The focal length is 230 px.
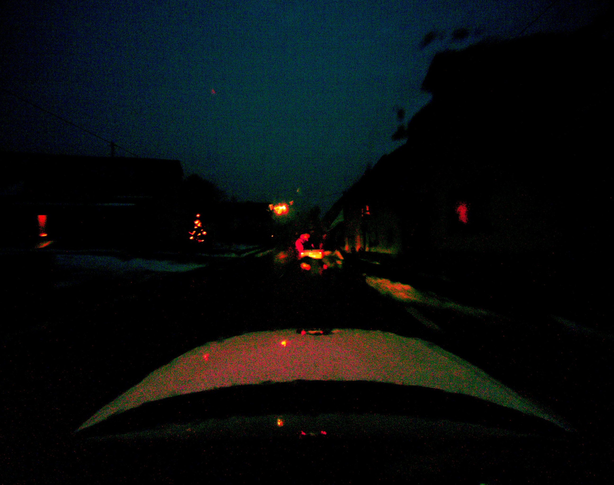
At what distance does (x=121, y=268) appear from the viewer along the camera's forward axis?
11.2 m

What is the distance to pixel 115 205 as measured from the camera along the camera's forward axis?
18.5 m

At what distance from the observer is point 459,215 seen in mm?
10849

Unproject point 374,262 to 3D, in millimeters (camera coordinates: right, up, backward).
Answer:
(4000, -1301, -14522)

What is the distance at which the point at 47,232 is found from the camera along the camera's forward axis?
19.3 meters

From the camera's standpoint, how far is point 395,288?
6.43 m

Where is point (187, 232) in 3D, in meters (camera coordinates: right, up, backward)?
(-16.03, 1.09, -29.69)

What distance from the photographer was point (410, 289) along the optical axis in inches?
246

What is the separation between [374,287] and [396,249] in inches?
320

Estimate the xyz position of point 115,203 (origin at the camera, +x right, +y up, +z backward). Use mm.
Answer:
(-17318, 3319, -20285)

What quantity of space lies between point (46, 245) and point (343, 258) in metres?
24.0

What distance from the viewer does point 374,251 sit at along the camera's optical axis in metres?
18.7

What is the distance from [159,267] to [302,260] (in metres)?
8.29

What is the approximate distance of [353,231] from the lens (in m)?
25.3

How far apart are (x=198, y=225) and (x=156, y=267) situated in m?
14.1

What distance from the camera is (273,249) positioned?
34.0 metres
